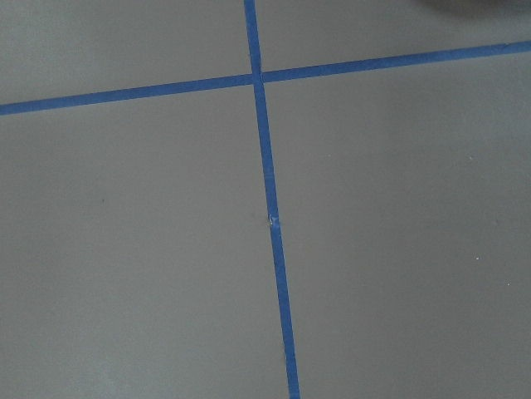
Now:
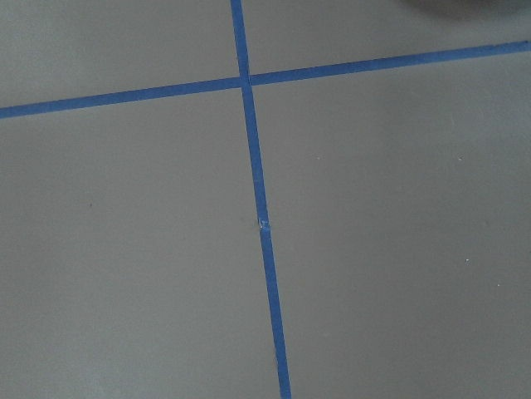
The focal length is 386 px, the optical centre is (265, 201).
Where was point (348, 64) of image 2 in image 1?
[360, 62]
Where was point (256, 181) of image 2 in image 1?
[267, 178]
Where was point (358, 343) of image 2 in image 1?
[367, 341]
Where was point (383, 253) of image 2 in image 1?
[393, 251]
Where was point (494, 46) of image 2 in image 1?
[506, 45]
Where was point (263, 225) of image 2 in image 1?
[273, 222]
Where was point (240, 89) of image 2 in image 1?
[252, 86]
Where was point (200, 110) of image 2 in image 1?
[212, 107]
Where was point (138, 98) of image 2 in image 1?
[151, 94]
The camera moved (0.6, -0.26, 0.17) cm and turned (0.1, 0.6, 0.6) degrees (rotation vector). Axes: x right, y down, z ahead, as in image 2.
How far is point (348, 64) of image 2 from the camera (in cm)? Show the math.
Same point in image 1: (360, 62)
Lens distortion: small
Without the rotation = (360, 62) rotated by (-0.1, -0.6, -0.6) degrees = (354, 62)
Disparity in x = 354 − 348 = 6 px, too small to triangulate
Depth by eye ≈ 35.9 cm
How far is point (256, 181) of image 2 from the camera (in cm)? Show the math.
Same point in image 1: (267, 178)
Lens distortion: small
Without the rotation = (267, 178) rotated by (-0.1, -0.6, -0.6) degrees = (263, 179)
Disparity in x = 263 − 256 = 7 px, too small to triangulate
Depth by eye ≈ 36.3 cm
